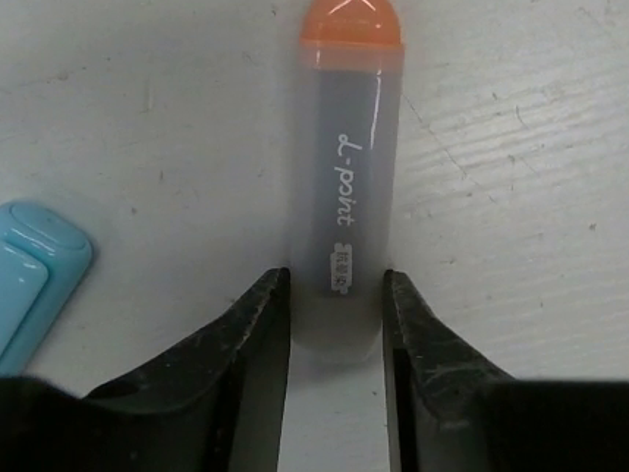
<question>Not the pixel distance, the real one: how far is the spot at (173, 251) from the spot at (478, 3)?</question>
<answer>9.5 cm</answer>
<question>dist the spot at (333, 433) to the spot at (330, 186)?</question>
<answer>8.1 cm</answer>
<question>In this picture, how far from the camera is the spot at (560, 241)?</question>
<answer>14.8 cm</answer>
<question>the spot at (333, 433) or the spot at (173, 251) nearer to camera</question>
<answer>the spot at (173, 251)</answer>
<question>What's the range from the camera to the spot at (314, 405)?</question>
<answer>16.7 cm</answer>
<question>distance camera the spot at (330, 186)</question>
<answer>13.0 cm</answer>
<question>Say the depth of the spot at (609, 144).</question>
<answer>13.8 cm</answer>
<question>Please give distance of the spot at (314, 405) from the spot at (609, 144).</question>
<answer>10.7 cm</answer>
